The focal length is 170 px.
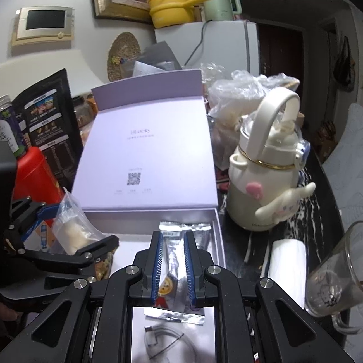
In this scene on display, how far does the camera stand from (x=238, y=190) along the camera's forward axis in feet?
0.680

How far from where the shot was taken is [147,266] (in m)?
0.080

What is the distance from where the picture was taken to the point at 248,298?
2.38 inches

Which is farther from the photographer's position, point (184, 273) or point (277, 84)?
point (277, 84)

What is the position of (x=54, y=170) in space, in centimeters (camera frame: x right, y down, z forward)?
(-26.9, -2.7, 29.6)

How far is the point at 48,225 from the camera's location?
22.7cm

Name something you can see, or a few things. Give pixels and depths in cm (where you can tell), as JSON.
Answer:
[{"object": "silver foil sachet", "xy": [174, 251], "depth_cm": 18.6}, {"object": "coiled white cable", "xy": [168, 343]}, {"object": "cream bottle", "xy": [263, 178], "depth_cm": 17.5}, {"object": "raised lid", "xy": [149, 157], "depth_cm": 25.2}, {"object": "glass mug", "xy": [355, 268]}, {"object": "bag", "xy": [73, 226], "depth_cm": 15.7}]

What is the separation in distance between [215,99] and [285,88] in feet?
0.497

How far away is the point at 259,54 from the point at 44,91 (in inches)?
33.14

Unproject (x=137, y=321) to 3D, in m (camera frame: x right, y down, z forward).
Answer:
(-0.050, 0.165, 0.148)

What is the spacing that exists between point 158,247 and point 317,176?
0.424 m

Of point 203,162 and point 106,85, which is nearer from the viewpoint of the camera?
point 203,162

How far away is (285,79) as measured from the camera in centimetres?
22.7

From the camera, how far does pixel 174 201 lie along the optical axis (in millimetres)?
219

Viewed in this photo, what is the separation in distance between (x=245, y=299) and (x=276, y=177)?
144 mm

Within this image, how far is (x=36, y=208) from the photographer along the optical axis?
0.469 ft

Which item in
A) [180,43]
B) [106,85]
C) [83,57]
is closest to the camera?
[106,85]

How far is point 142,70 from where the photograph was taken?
1.230 ft
